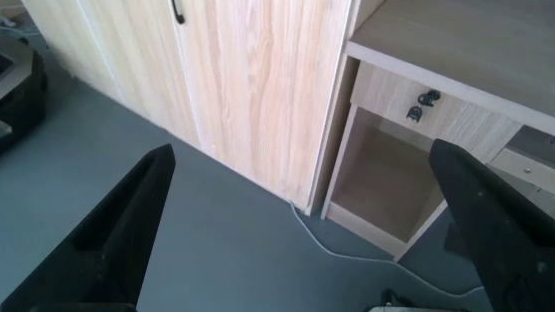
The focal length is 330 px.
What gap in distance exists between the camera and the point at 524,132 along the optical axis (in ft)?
1.95

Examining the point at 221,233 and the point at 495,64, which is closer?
the point at 495,64

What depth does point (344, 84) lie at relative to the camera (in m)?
0.70

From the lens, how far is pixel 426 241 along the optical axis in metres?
1.14

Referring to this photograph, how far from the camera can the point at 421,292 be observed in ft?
3.41

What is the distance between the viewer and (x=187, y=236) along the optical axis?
1.13 metres

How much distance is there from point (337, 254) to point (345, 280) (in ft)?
0.29

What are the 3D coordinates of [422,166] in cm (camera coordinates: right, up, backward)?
(51.3, -3.9, -117.1)

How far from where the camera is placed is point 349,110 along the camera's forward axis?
813 mm

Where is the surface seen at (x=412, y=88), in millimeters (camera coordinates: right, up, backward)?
(245, 122, -604)

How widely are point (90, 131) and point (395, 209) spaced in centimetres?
127.5

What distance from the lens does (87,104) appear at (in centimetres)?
150.7

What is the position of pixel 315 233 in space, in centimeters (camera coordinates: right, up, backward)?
(13.4, -27.6, -115.7)

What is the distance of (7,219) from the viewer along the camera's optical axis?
1127 mm

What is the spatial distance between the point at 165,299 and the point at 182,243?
19.0 cm

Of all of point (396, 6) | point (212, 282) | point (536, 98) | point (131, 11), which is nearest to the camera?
point (536, 98)

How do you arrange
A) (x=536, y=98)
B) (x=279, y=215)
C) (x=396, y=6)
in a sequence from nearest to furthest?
(x=536, y=98) → (x=396, y=6) → (x=279, y=215)

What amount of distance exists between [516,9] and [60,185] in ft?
4.91

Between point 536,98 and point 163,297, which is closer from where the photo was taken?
point 536,98

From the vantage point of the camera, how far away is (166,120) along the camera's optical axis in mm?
1229

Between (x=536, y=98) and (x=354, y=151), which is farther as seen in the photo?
(x=354, y=151)

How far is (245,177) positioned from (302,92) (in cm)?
62.4

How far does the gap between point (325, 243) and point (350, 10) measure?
31.18 inches
